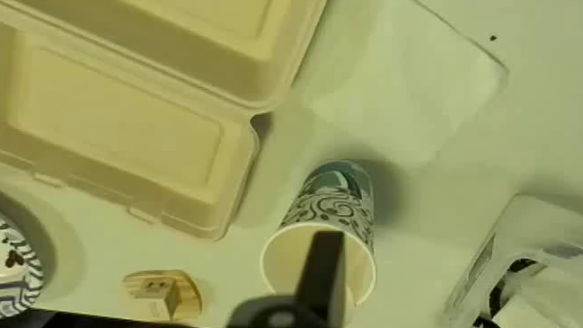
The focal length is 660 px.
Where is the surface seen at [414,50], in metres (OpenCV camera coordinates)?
(0.095, -0.087, 0.503)

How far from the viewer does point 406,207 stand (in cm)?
58.4

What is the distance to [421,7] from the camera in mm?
483

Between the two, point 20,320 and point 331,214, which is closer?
point 331,214

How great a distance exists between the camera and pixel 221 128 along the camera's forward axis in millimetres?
573

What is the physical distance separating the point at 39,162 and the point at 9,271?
0.164 meters

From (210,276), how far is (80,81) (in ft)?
0.737

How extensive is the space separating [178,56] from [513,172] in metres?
0.287

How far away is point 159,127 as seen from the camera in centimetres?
58.6

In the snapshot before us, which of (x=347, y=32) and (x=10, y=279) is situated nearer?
(x=347, y=32)

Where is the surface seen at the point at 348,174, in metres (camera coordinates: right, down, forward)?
(0.048, 0.009, 0.549)

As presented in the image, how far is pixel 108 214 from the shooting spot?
65.5 cm

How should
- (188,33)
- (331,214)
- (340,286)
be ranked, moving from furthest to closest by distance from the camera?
(188,33), (331,214), (340,286)

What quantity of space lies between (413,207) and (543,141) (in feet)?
0.423

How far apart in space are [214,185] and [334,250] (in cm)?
47.2

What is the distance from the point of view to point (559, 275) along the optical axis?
0.555 meters

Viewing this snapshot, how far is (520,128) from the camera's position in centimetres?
51.9

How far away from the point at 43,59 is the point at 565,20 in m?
0.413

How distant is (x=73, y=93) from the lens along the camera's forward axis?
0.587 meters

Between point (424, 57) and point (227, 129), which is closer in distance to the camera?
point (424, 57)

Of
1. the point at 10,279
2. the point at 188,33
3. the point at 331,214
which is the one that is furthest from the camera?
the point at 10,279

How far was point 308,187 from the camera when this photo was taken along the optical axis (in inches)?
21.13

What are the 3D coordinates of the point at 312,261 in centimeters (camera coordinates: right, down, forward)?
(0.5, 2.1, 13.9)
